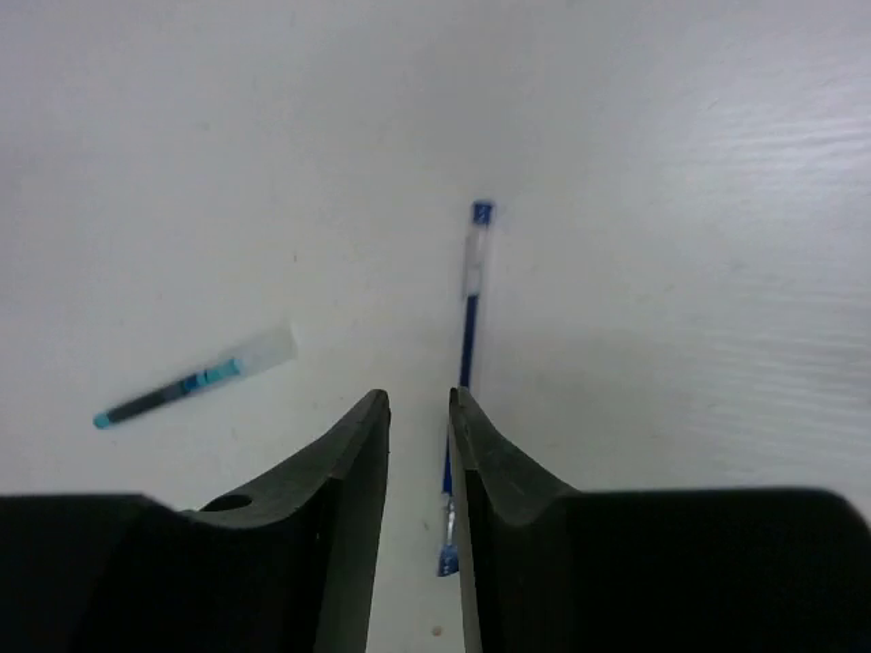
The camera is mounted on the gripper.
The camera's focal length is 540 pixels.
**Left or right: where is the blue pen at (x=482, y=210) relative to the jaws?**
right

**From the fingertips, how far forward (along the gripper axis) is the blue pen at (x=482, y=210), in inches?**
3.3in

